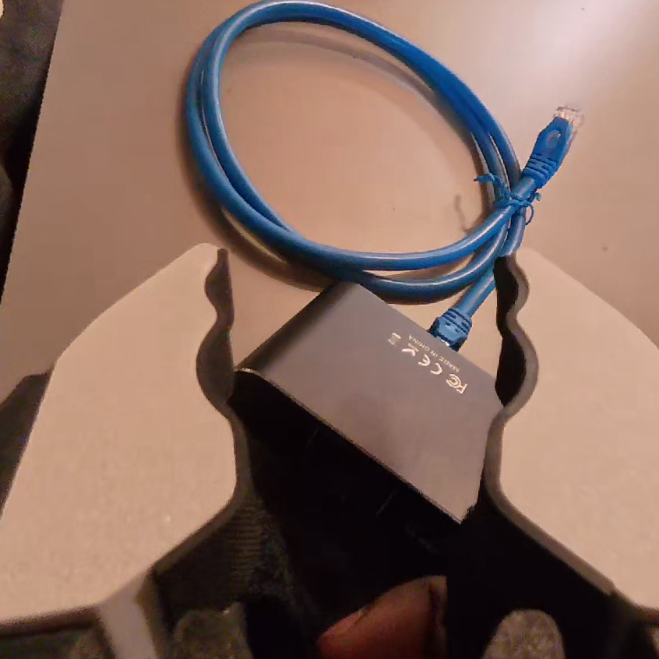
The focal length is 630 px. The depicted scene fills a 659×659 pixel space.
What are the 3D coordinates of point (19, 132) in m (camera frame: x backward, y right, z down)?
(-0.195, -0.094, -0.061)

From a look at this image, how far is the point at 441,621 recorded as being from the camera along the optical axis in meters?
0.15

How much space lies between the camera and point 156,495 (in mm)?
76

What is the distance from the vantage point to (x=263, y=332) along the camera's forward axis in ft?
0.64

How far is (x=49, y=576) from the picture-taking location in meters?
0.07

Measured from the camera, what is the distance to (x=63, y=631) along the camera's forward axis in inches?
2.52

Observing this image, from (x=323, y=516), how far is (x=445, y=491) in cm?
3.2

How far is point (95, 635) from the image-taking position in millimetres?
65

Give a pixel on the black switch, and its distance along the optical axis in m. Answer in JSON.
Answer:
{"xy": [389, 402], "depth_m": 0.161}

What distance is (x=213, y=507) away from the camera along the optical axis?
7.4 centimetres

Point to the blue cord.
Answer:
(308,126)

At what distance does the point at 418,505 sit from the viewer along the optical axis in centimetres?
15.0

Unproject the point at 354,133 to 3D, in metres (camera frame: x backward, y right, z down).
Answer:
(-0.243, 0.011, -0.078)
